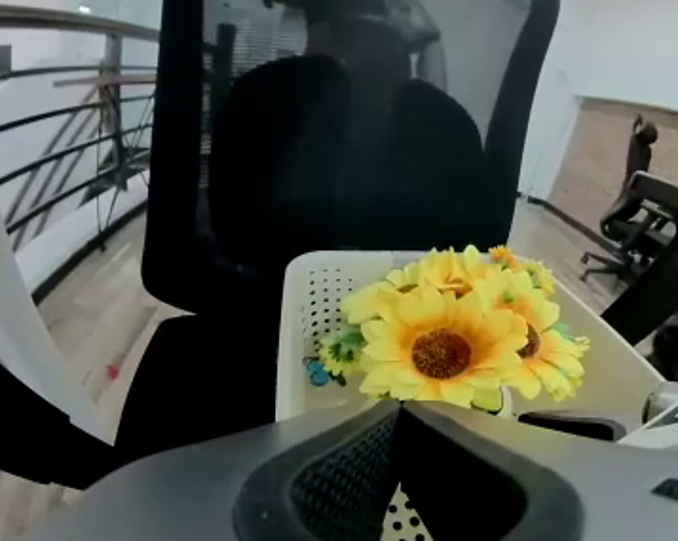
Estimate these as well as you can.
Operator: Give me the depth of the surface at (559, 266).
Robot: In camera coordinates, the surface at (559, 266) has a depth of 1.554 meters.
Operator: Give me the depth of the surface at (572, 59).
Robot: In camera coordinates, the surface at (572, 59) has a depth of 1.928 meters.
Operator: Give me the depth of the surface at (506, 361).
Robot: In camera coordinates, the surface at (506, 361) has a depth of 0.138 meters.
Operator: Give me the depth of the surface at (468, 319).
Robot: In camera coordinates, the surface at (468, 319) has a depth of 0.165 meters.
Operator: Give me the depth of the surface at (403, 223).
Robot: In camera coordinates, the surface at (403, 223) has a depth of 0.337 meters.
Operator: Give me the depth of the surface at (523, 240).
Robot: In camera coordinates, the surface at (523, 240) has a depth of 1.835 meters.
